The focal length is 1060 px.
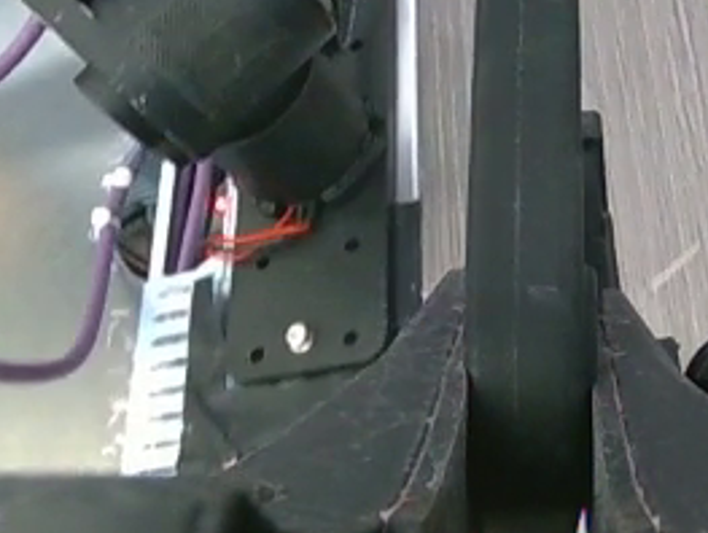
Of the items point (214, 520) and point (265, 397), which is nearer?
point (214, 520)

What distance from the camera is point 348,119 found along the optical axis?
1.385 ft

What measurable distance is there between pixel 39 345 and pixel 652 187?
0.278 meters

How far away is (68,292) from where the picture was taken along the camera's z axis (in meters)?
0.505

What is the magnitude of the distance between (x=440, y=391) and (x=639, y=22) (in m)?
0.360

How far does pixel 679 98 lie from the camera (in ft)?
1.320

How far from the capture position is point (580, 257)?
4.24 inches

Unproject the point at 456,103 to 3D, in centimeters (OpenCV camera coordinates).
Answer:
(4.4, -7.0, 45.2)

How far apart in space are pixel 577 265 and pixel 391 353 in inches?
0.88

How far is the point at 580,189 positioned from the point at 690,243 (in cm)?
28.5

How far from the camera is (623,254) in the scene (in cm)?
38.7

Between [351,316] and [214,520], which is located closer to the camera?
[214,520]

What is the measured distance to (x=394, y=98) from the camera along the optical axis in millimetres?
462

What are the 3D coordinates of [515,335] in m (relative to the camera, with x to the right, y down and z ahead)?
(0.016, 0.007, 0.105)

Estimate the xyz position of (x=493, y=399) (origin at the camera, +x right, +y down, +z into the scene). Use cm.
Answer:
(1.4, 1.3, 10.5)

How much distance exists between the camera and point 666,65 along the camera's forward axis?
0.411m

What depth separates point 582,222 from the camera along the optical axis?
0.359ft

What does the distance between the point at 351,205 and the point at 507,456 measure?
1.108ft

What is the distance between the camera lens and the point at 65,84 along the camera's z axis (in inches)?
22.24

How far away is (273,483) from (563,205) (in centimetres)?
4.5
